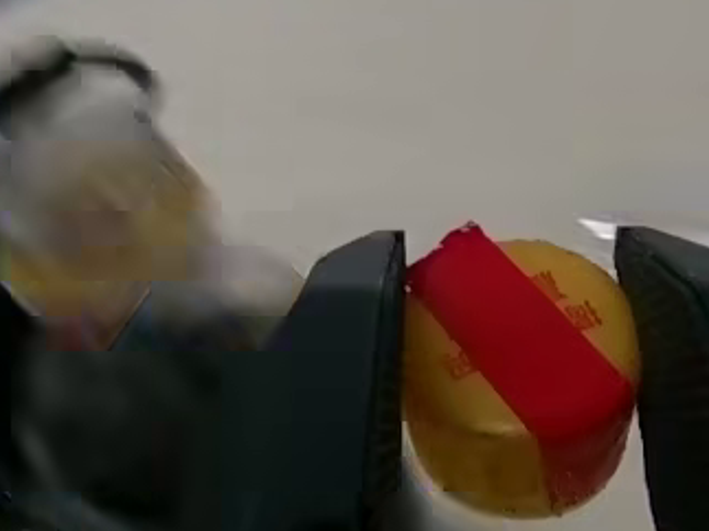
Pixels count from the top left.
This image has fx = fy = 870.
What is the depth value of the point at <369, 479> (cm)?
It's roughly 6.1 centimeters from the lens.
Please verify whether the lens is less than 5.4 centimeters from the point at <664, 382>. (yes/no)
no
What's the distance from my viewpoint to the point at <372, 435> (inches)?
Approximately 2.5 inches.
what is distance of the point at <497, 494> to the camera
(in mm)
I'd estimate 89 millimeters.
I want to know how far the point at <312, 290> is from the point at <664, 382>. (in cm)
Looks like 3.4 centimeters.
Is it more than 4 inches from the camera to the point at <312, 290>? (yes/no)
no
